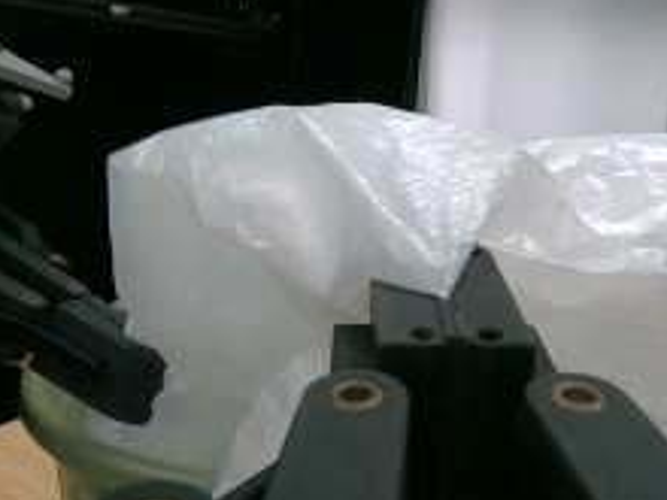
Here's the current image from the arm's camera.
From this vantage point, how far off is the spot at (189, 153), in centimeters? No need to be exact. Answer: 14cm
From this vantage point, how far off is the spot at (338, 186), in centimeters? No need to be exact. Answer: 12cm
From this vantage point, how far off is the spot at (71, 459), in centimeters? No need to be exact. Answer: 22cm
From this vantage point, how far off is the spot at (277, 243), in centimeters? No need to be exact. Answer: 13cm
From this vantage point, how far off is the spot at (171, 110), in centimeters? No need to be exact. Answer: 148cm
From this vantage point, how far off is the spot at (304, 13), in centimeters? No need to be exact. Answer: 167cm
